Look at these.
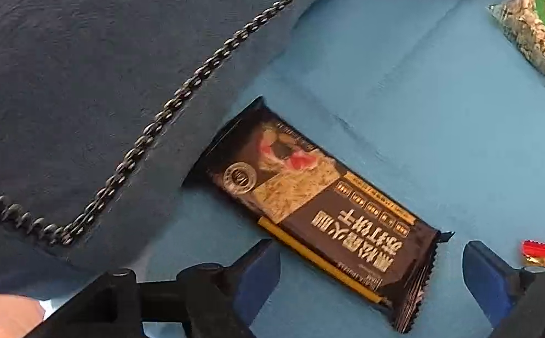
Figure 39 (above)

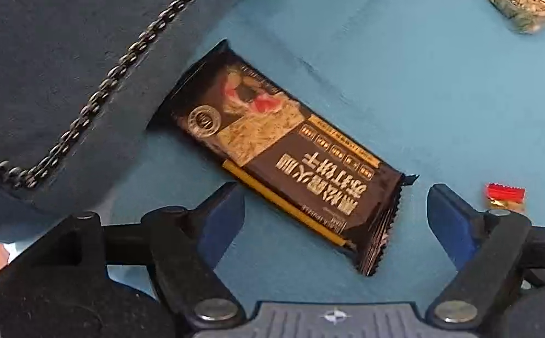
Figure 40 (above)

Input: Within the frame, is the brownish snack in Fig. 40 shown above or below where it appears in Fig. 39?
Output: Above.
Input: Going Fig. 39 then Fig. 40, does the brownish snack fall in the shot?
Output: No.
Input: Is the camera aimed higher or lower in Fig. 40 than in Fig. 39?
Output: Lower.
